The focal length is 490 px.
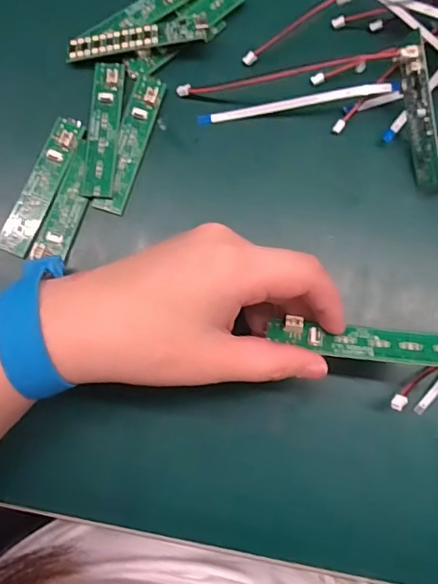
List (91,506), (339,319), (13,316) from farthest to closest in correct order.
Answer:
(91,506) > (339,319) > (13,316)

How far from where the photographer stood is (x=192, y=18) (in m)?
0.28

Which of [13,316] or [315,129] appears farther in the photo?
[315,129]

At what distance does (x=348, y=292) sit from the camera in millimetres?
274

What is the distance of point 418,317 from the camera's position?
274 mm

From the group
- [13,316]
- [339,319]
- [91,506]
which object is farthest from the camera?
[91,506]

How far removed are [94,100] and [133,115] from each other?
0.03 metres

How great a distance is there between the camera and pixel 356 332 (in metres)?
0.24

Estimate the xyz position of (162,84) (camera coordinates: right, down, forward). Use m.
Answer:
(-0.033, -0.121, 0.284)

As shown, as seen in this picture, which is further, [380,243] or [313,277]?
[380,243]

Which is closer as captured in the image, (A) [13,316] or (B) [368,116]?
(A) [13,316]

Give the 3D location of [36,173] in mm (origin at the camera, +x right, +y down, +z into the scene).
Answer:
(-103, -67, 276)

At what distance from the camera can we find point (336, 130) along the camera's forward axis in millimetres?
284

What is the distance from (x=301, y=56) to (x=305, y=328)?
0.17m

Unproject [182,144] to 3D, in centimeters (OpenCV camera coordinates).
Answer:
(-2.2, -8.6, 28.6)

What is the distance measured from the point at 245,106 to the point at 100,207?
10.5 centimetres

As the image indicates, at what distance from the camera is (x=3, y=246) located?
27.0 cm

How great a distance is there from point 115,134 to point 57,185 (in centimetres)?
4.4

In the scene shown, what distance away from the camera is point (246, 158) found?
0.29m

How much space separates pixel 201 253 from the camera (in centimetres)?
20.2

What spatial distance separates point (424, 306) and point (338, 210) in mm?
72

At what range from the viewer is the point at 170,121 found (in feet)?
0.94

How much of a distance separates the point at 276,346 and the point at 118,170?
13.6 centimetres
